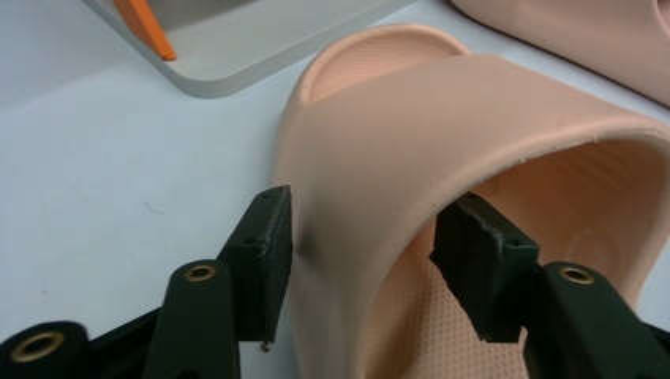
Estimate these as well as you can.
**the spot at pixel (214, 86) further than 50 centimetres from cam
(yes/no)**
no

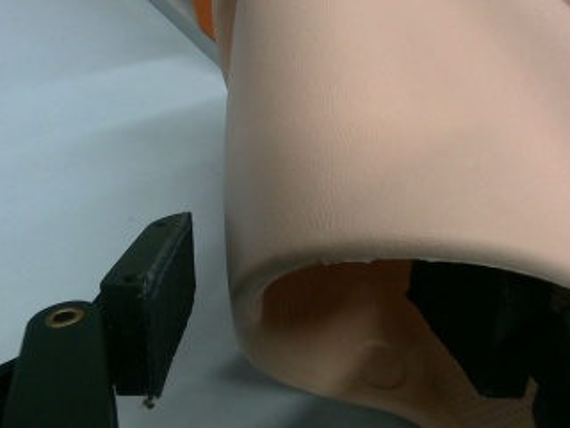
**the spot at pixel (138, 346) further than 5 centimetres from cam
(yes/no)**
yes

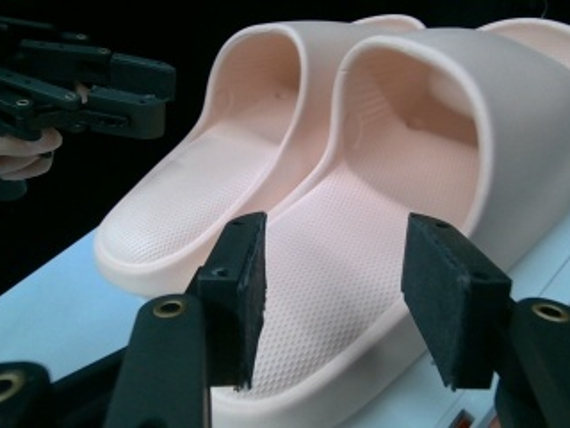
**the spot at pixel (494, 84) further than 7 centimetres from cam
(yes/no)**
yes

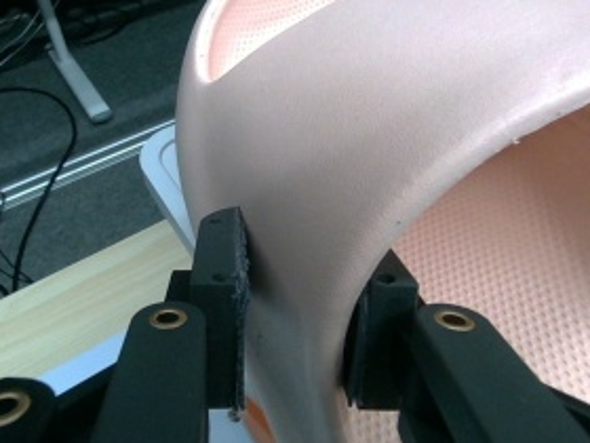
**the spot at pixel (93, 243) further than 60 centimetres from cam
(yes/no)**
yes

